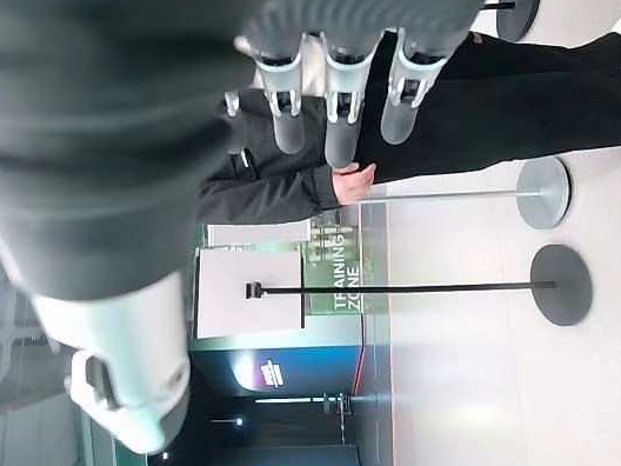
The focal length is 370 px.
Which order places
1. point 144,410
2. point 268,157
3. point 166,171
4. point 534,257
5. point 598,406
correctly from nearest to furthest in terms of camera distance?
1. point 166,171
2. point 144,410
3. point 268,157
4. point 598,406
5. point 534,257

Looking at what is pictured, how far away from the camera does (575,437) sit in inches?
44.73

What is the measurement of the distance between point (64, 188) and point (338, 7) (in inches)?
2.45

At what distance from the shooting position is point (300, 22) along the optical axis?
8.1 cm

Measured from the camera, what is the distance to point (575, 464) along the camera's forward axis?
1.140 m

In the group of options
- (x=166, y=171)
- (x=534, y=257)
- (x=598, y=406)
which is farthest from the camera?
(x=534, y=257)

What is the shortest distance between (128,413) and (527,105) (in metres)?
0.774

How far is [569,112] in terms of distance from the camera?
2.282ft

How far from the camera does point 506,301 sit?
151.9 centimetres

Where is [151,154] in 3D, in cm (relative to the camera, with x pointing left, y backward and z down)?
(2.8, -6.4, -1.4)

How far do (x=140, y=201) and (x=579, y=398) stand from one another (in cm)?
140.9

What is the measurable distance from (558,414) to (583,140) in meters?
0.931

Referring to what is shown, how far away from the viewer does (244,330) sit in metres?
1.188

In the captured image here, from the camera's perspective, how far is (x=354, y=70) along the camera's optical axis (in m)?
0.129

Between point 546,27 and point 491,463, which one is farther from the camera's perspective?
point 491,463

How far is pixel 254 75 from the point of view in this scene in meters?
0.073

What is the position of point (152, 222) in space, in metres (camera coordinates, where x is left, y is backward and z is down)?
(0.033, -0.075, -0.002)

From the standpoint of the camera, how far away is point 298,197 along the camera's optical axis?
2.559ft

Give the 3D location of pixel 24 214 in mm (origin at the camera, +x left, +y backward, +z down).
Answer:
(51, -64, -3)

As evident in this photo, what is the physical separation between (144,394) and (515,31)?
1.614m

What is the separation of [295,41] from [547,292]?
4.592 feet

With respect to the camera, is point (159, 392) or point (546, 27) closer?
point (159, 392)

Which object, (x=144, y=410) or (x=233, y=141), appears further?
(x=144, y=410)
